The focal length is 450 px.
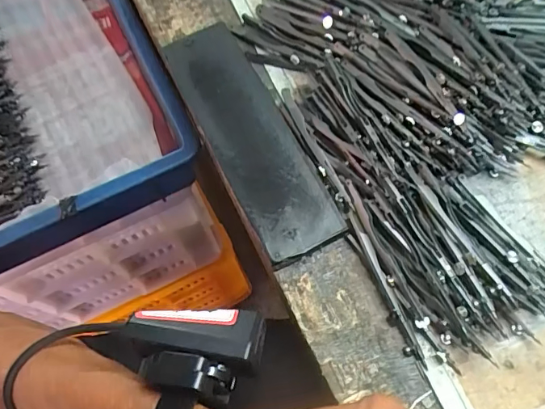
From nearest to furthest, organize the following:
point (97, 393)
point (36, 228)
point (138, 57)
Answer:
point (97, 393)
point (36, 228)
point (138, 57)

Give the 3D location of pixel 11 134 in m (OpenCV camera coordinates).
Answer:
(-0.263, -0.070, 0.456)

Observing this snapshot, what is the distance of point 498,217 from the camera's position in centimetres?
31.4

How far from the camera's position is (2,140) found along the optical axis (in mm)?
443

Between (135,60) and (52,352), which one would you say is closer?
(52,352)

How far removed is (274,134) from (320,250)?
3.67 inches

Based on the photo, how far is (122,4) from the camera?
18.91 inches

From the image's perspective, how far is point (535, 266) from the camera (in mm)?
290

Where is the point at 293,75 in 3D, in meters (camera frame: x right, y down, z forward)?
(0.017, -0.106, 0.372)

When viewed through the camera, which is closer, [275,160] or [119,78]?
[275,160]

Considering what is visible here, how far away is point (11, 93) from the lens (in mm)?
491

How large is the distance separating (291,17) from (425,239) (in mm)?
214

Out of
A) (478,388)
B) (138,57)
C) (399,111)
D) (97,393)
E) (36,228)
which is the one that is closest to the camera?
(97,393)

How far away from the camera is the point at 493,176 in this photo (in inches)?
12.91

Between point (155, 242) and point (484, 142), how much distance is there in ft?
1.336

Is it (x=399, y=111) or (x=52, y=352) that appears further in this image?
(x=399, y=111)

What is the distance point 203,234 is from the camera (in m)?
0.621

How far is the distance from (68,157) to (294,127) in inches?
10.58

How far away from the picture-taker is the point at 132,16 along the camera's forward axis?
1.527 feet

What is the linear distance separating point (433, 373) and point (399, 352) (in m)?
0.023

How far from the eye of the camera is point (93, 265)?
551mm

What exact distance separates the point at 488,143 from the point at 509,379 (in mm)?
151

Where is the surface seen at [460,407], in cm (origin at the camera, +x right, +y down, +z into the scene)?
(11.2, 12.1, 27.0)
